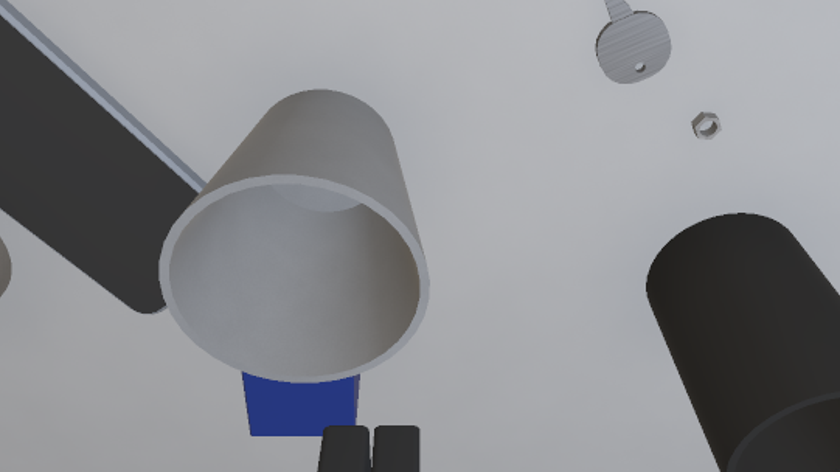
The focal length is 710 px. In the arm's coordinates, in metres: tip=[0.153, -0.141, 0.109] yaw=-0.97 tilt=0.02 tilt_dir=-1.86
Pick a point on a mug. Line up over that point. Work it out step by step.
Mug: at (778, 360)
Going straight down, the gripper lands at: (387, 201)
Offset right in the image ≈ 0.132 m
Offset up in the image ≈ -0.058 m
Image right, in the arm's axes = (cos(yaw), sin(yaw)) = (cos(-0.97), sin(-0.97)) = (0.565, -0.825)
Image up, in the arm's axes = (-sin(yaw), cos(yaw)) = (0.825, 0.565)
Move = offset right * image right + offset up * image up = 0.132 * (0.565, -0.825) + (-0.058) * (0.825, 0.565) = (0.027, -0.142) m
New position = tip + move = (0.153, -0.141) + (0.027, -0.142) = (0.180, -0.283) m
Distance to move = sqrt(0.027^2 + (-0.142)^2) = 0.145 m
Lined up already (within 0.02 m)? 0.145 >= 0.02, so no
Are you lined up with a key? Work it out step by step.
Key: at (626, 28)
Going straight down, the gripper lands at: (387, 201)
Offset right in the image ≈ 0.087 m
Offset up in the image ≈ 0.033 m
Image right, in the arm's axes = (cos(yaw), sin(yaw)) = (cos(-0.97), sin(-0.97)) = (0.565, -0.825)
Image up, in the arm's axes = (-sin(yaw), cos(yaw)) = (0.825, 0.565)
Move = offset right * image right + offset up * image up = 0.087 * (0.565, -0.825) + 0.033 * (0.825, 0.565) = (0.076, -0.053) m
New position = tip + move = (0.153, -0.141) + (0.076, -0.053) = (0.229, -0.194) m
Distance to move = sqrt(0.076^2 + (-0.053)^2) = 0.093 m
Lined up (within 0.02 m)? 0.093 >= 0.02, so no
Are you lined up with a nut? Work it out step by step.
Nut: at (710, 131)
Going straight down, the gripper lands at: (387, 201)
Offset right in the image ≈ 0.128 m
Offset up in the image ≈ -0.011 m (measured in the arm's xy plane; from this camera angle, the point appears above the landing spot)
Image right, in the arm's axes = (cos(yaw), sin(yaw)) = (cos(-0.97), sin(-0.97)) = (0.565, -0.825)
Image up, in the arm's axes = (-sin(yaw), cos(yaw)) = (0.825, 0.565)
Move = offset right * image right + offset up * image up = 0.128 * (0.565, -0.825) + (-0.011) * (0.825, 0.565) = (0.063, -0.112) m
New position = tip + move = (0.153, -0.141) + (0.063, -0.112) = (0.216, -0.253) m
Distance to move = sqrt(0.063^2 + (-0.112)^2) = 0.129 m
Lined up (within 0.02 m)? 0.129 >= 0.02, so no
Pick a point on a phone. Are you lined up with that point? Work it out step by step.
Phone: at (55, 145)
Going straight down, the gripper lands at: (387, 201)
Offset right in the image ≈ -0.131 m
Offset up in the image ≈ -0.012 m (measured in the arm's xy plane; from this camera angle, the point appears above the landing spot)
Image right, in the arm's axes = (cos(yaw), sin(yaw)) = (cos(-0.97), sin(-0.97)) = (0.565, -0.825)
Image up, in the arm's axes = (-sin(yaw), cos(yaw)) = (0.825, 0.565)
Move = offset right * image right + offset up * image up = -0.131 * (0.565, -0.825) + (-0.012) * (0.825, 0.565) = (-0.084, 0.101) m
New position = tip + move = (0.153, -0.141) + (-0.084, 0.101) = (0.069, -0.040) m
Distance to move = sqrt((-0.084)^2 + 0.101^2) = 0.131 m
Lined up (within 0.02 m)? 0.131 >= 0.02, so no
